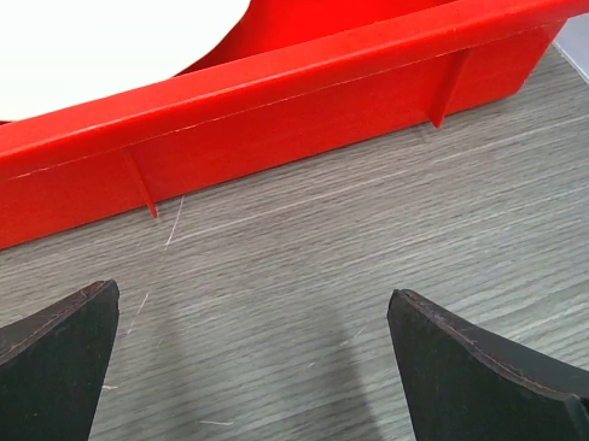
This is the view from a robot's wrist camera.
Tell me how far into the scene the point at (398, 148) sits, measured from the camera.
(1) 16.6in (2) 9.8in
(2)
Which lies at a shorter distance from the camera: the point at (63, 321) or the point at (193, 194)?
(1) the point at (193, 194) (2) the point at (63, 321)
(2)
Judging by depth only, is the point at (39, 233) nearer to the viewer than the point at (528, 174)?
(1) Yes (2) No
(1)
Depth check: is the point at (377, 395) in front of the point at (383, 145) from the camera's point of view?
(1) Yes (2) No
(1)
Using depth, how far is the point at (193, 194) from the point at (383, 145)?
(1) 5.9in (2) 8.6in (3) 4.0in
(3)
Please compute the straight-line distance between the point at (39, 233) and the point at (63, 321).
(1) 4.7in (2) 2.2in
(1)
